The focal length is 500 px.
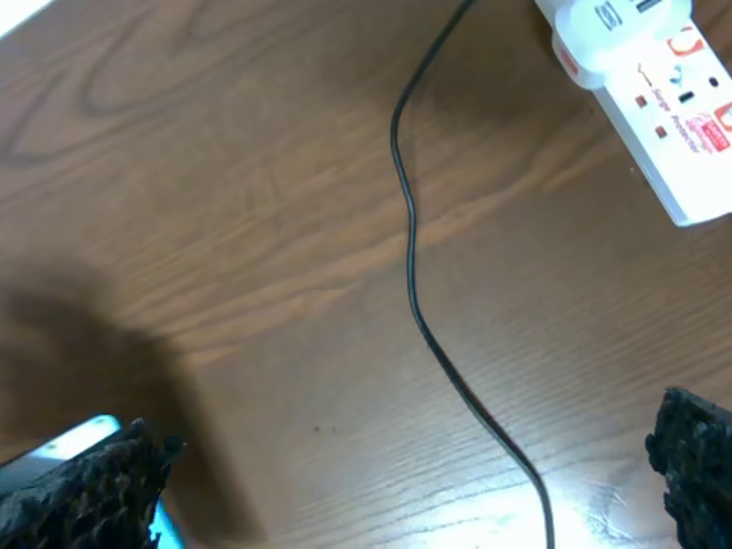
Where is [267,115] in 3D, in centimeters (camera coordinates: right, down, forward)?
(-7.5, -12.3, 38.3)

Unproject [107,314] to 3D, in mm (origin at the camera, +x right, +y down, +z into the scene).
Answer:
(-210, 33, 411)

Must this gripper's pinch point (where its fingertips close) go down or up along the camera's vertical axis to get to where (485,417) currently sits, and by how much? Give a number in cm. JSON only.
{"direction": "down", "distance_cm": 6.1}

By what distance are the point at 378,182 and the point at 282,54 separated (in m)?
0.130

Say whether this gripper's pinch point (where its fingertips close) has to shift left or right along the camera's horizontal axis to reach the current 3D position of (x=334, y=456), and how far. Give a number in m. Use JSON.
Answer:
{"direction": "left", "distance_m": 0.026}

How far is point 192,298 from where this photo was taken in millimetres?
391

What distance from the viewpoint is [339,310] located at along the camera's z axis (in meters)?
0.359

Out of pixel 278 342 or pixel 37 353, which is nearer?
pixel 278 342

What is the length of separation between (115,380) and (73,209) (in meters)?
0.148

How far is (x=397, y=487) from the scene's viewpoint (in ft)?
1.123

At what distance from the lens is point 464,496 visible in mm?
330

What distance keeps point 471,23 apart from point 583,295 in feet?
0.670

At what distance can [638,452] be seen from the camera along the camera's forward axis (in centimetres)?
30.4

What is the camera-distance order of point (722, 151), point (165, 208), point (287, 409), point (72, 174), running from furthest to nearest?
point (72, 174) > point (165, 208) > point (287, 409) > point (722, 151)

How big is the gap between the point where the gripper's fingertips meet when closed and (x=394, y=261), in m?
0.260

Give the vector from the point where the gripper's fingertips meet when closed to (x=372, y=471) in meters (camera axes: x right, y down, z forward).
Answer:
(0.001, 0.104, 0.252)

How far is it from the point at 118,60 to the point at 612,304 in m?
0.433

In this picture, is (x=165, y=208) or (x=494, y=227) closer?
(x=494, y=227)

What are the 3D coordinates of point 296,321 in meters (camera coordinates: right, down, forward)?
(-0.051, 0.034, 0.368)

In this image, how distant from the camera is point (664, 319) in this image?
30.4 centimetres

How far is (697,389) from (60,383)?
47.6cm

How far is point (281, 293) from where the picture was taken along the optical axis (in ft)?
1.220

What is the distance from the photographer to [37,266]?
0.432 m

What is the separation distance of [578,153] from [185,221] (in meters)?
0.296

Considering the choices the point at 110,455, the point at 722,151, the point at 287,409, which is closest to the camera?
the point at 110,455

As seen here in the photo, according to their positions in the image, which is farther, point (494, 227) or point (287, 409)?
point (287, 409)

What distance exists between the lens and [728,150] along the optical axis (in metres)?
0.274
